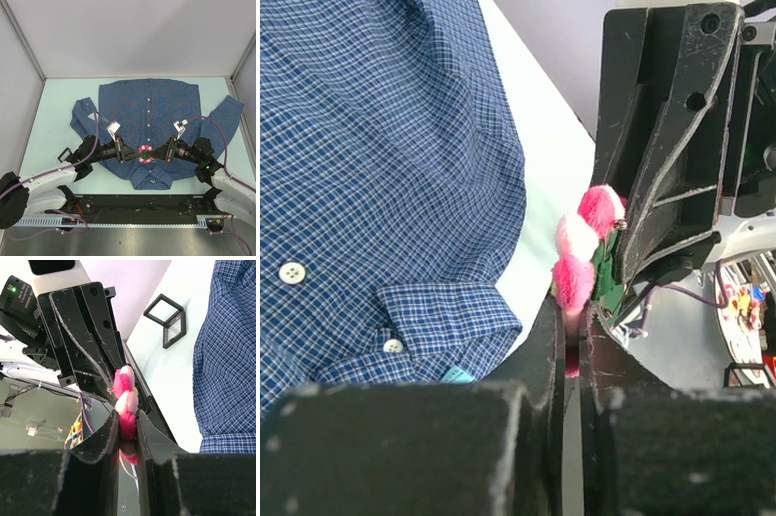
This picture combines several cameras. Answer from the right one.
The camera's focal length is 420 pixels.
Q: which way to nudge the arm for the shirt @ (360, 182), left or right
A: Left.
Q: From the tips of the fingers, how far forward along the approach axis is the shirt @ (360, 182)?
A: Approximately 152 mm.
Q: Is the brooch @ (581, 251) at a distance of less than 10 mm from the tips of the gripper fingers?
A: No.
